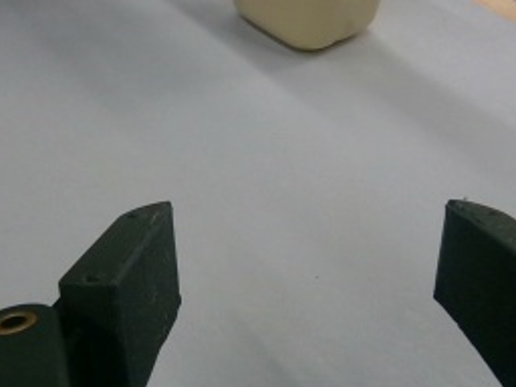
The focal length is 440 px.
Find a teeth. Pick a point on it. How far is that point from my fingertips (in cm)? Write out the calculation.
Where the fingertips would meet: pixel (312, 267), depth ≈ 11.2 cm
Teeth: pixel (309, 25), depth ≈ 27.2 cm
Ahead = object depth - fingertip depth = 27.2 - 11.2 = 16.0 cm
Right of the fingertips ≈ 1.1 cm
Down from the fingertips ≈ -14.1 cm
Distance = sqrt(ahead^2 + right^2 + down^2) = sqrt(16.0^2 + 1.1^2 + (-14.1)^2) = 21.4 cm
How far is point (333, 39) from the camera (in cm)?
28.6
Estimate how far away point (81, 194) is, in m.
0.197
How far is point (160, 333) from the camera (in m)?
0.093
